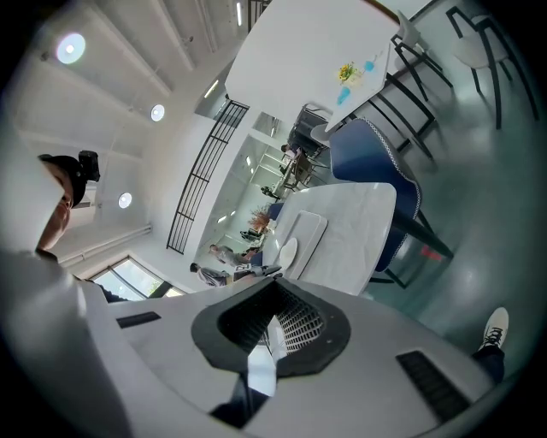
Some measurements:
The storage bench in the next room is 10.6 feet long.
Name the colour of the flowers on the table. Yellow
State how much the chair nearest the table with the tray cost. Can't tell from the photo
Determine whether point (160, 220) is positioned at a distance of less than 7.3 m from the camera. True or false? true
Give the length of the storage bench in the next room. The storage bench is 10.6 feet long.
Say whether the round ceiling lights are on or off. The round ceiling lights are on.
